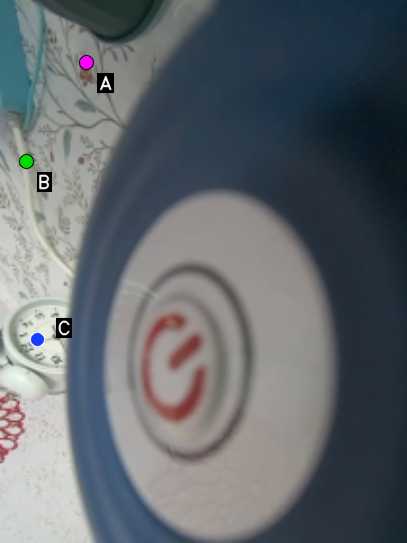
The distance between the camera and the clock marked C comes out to 34.7 cm.
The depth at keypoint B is 40.8 cm.
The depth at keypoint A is 32.4 cm.
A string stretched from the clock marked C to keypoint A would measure 25.4 cm.
